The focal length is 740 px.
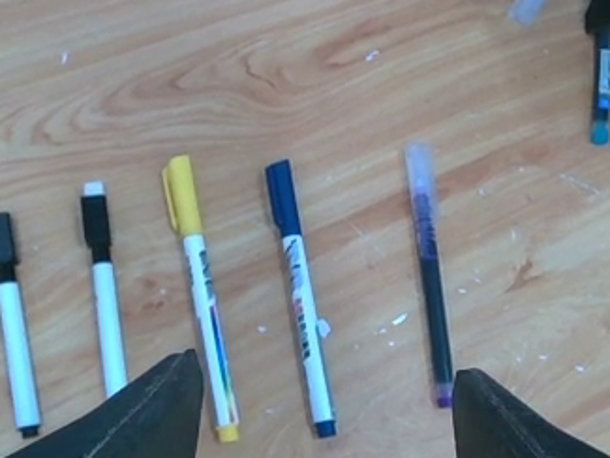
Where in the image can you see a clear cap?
(421, 171)

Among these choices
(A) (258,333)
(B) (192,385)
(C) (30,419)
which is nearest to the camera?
(B) (192,385)

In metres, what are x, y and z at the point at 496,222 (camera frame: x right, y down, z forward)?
(0.104, -0.003, 0.398)

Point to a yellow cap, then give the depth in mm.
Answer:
(183,198), 363 mm

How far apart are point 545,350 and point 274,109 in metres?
0.191

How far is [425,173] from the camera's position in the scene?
39.3 cm

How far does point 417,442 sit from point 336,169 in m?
0.146

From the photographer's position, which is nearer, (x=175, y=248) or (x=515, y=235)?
(x=175, y=248)

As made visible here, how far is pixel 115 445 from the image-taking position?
0.095 m

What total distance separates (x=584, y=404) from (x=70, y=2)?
343 mm

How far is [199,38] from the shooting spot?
406mm

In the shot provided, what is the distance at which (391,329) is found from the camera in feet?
1.206

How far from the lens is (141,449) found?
0.105m

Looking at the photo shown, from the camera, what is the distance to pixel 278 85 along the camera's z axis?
0.404m

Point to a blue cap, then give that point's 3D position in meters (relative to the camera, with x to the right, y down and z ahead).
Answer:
(299, 295), at (-0.003, 0.033, 0.357)

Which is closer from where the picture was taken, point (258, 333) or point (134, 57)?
point (258, 333)

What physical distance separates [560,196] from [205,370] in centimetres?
21.9

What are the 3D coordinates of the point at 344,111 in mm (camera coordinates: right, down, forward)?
(22, -63, 405)

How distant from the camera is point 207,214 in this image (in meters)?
0.373

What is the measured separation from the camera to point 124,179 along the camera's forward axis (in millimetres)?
372
